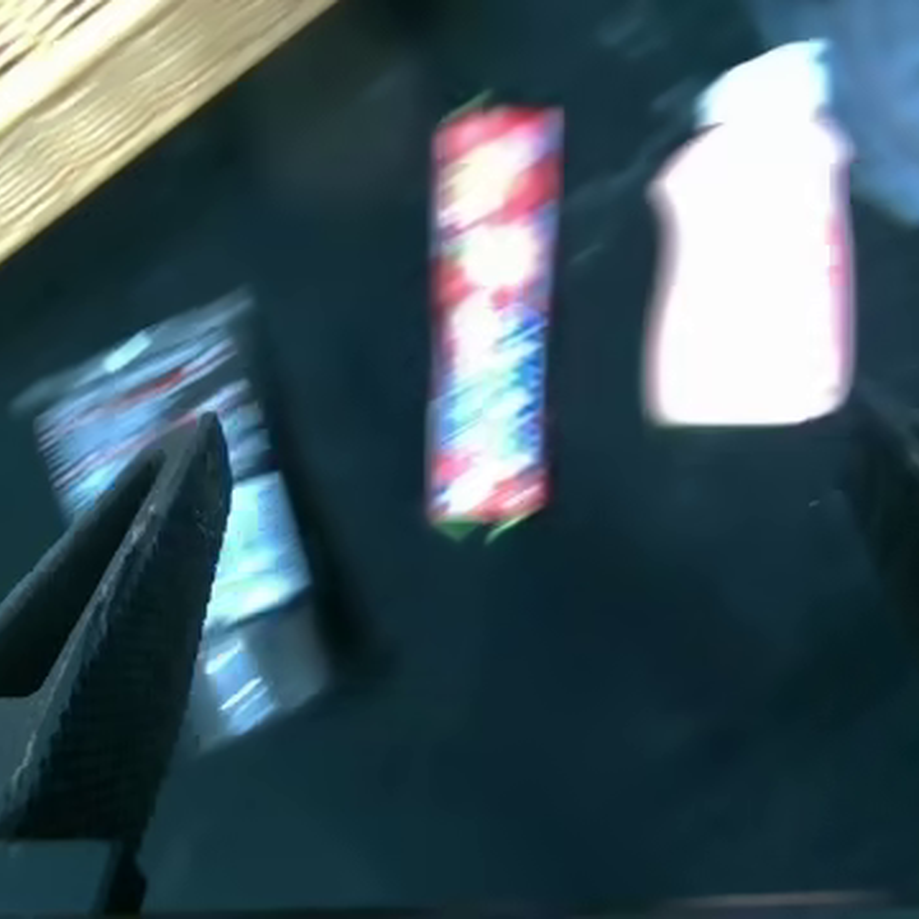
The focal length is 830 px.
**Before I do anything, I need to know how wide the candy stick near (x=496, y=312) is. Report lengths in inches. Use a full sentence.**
The candy stick near (x=496, y=312) is approximately 1.4in in width.

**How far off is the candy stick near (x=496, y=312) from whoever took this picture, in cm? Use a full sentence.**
Seen from the camera, the candy stick near (x=496, y=312) lies at a depth of 26.0cm.

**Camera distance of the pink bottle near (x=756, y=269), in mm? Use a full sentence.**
Measured from the camera, the pink bottle near (x=756, y=269) is 254mm away.

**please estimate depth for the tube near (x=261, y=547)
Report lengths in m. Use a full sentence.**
From where the picture was taken, the tube near (x=261, y=547) is about 0.248m away.

